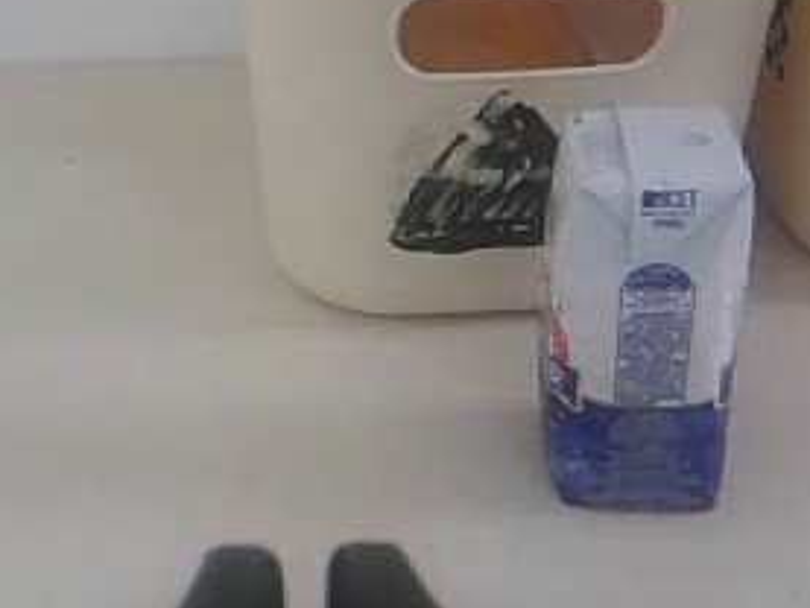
Which is farther out, the white carton or the circle bin at pixel (x=405, y=168)?
=> circle bin
For a two-finger grasp, how wide is the white carton? Report lengths in cm. No need to be exact. Number only.
=> 5
Give an estimate of the overall length of the white carton. Report lengths in cm. No need to be exact. Number only.
=> 11
